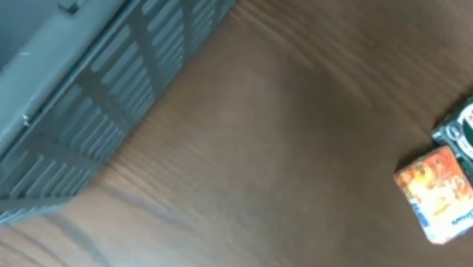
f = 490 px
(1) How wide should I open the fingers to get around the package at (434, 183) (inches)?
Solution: Probably around 2.1 in.
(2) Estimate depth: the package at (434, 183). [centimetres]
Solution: Around 42.9 cm.
